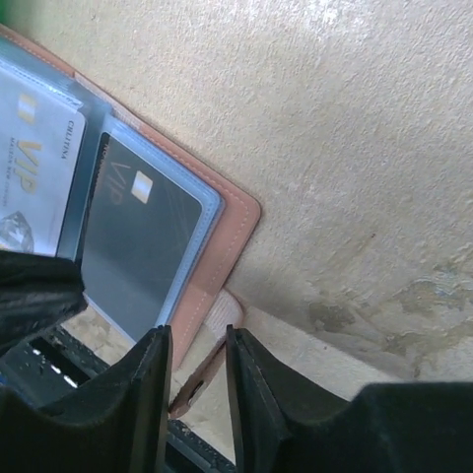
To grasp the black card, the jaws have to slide left.
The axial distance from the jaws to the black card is 4.1 cm.
